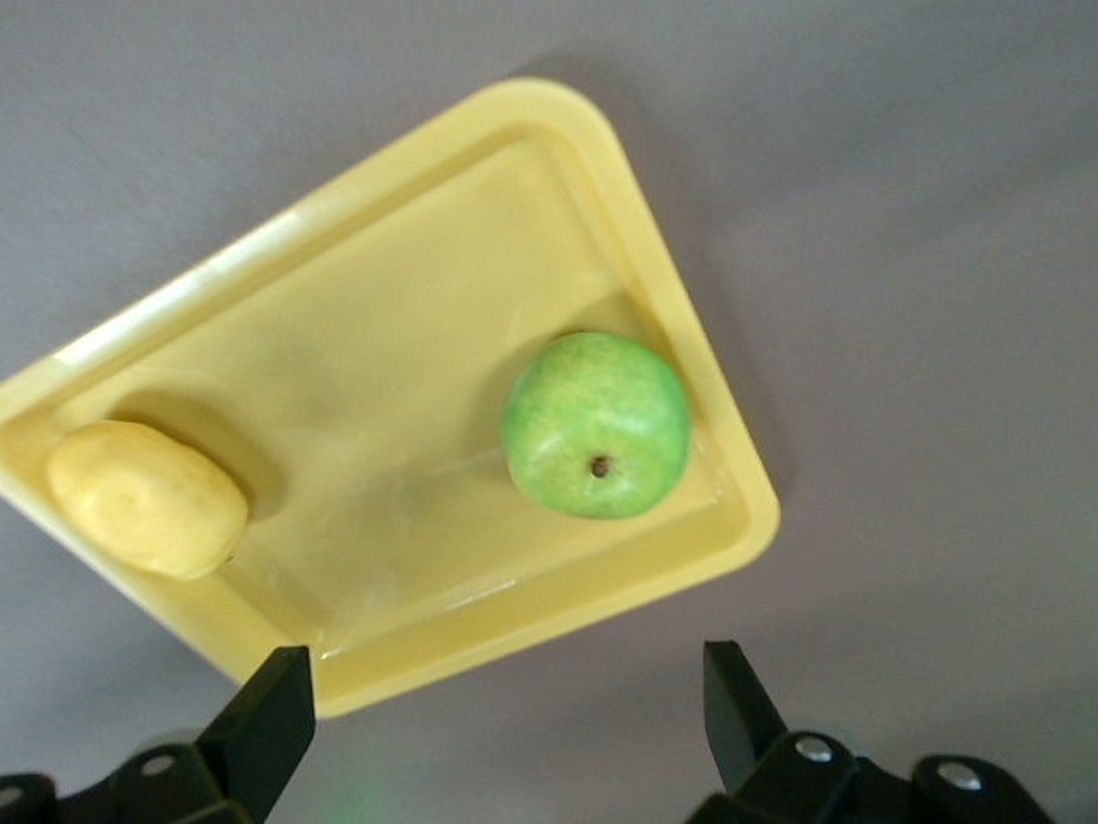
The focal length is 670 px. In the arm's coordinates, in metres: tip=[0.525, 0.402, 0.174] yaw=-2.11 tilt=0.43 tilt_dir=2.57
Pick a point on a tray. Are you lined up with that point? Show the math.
Tray: pixel (340, 356)
Spot straight below the gripper: (527, 404)
Gap right in the picture ~ -0.092 m
Gap up in the picture ~ -0.005 m, after correcting for the viewing angle (in raw pixels, the point is above the landing spot)
Picture right, in the arm's axes = (cos(yaw), sin(yaw)) = (cos(-2.11), sin(-2.11)) = (-0.513, -0.858)
Picture up, in the arm's axes = (-sin(yaw), cos(yaw)) = (0.858, -0.513)
Move = gap right * picture right + gap up * picture up = -0.092 * (-0.513, -0.858) + (-0.005) * (0.858, -0.513) = (0.043, 0.082) m
New position = tip + move = (0.525, 0.402) + (0.043, 0.082) = (0.568, 0.484) m
Length of the move = sqrt(0.043**2 + 0.082**2) = 0.093 m
Lined up (within 0.02 m)? 0.093 >= 0.02, so no
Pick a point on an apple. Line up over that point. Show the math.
Apple: pixel (596, 419)
Spot straight below the gripper: (527, 404)
Gap right in the picture ~ 0.027 m
Gap up in the picture ~ 0.000 m
Picture right, in the arm's axes = (cos(yaw), sin(yaw)) = (cos(-2.11), sin(-2.11)) = (-0.513, -0.858)
Picture up, in the arm's axes = (-sin(yaw), cos(yaw)) = (0.858, -0.513)
Move = gap right * picture right + gap up * picture up = 0.027 * (-0.513, -0.858) + 0.000 * (0.858, -0.513) = (-0.014, -0.023) m
New position = tip + move = (0.525, 0.402) + (-0.014, -0.023) = (0.511, 0.379) m
Length of the move = sqrt((-0.014)**2 + (-0.023)**2) = 0.027 m
Lined up already (within 0.02 m)? 0.027 >= 0.02, so no
